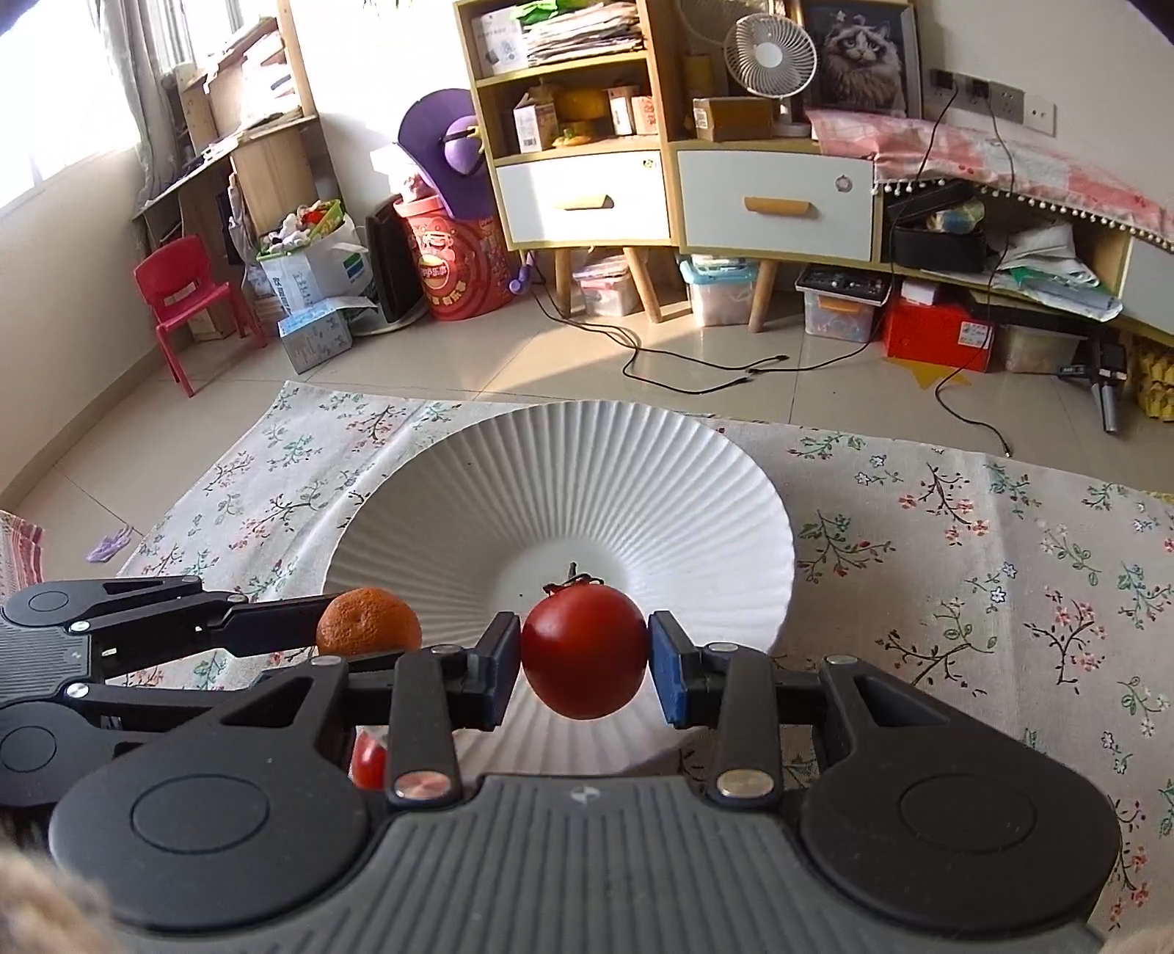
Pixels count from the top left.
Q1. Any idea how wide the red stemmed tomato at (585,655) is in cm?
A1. 3.6 cm.

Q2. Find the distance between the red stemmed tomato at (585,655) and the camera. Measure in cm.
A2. 13.6 cm.

